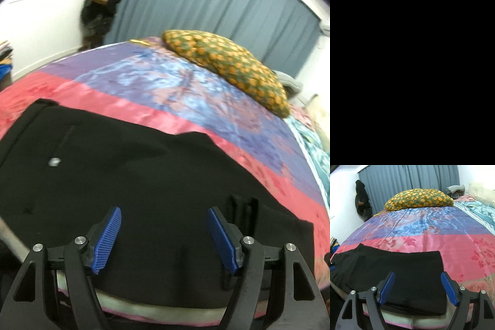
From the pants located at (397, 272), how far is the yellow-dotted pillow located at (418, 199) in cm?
They're about 96.4 cm apart.

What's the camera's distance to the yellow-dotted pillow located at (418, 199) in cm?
Close to 86.9 cm.

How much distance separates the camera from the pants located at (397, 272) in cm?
Approximately 20.2 cm.

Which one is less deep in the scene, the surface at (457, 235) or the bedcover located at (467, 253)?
It looks like the bedcover located at (467, 253) is nearer.

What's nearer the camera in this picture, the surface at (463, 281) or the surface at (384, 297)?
It looks like the surface at (384, 297) is nearer.

